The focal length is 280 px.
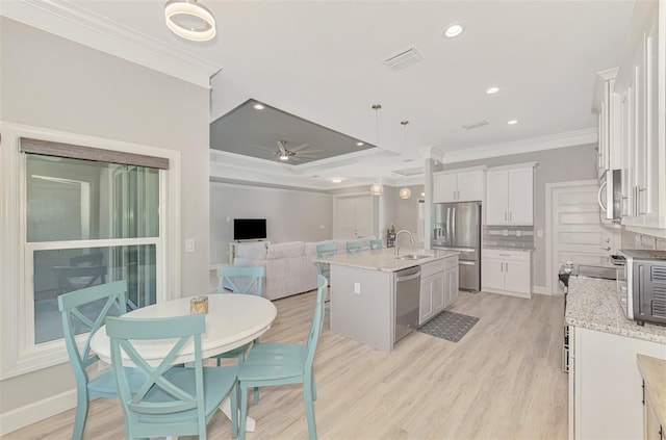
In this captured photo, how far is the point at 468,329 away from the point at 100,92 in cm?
462

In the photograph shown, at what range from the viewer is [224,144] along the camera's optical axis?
5965mm

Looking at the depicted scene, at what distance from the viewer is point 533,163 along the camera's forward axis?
201 inches

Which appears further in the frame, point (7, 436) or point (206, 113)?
point (206, 113)

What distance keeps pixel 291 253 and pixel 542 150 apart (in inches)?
202

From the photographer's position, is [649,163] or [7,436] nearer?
[649,163]

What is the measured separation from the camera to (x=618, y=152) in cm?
195

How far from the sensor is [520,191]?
17.1 feet

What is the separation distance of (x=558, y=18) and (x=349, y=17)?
63.2 inches

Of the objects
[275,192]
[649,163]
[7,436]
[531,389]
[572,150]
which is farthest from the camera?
[275,192]

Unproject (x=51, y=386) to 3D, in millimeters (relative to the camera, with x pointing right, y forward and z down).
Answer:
(-2091, 2055, 1237)

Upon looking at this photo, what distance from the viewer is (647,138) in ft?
4.19

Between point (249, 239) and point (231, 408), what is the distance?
294 inches

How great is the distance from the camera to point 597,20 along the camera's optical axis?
7.03ft

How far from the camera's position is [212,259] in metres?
8.35

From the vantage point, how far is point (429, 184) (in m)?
6.00

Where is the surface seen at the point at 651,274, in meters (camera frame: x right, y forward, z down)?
(1.56, 1.35, 0.26)

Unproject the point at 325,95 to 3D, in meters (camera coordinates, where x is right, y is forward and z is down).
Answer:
(-0.10, 3.41, -1.54)

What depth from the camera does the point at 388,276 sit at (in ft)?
9.78

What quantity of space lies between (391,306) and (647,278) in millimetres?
1980

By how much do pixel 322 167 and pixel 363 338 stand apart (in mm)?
5639

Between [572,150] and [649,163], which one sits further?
[572,150]

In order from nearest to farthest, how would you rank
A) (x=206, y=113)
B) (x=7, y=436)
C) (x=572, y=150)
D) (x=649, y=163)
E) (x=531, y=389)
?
(x=649, y=163) < (x=7, y=436) < (x=531, y=389) < (x=206, y=113) < (x=572, y=150)
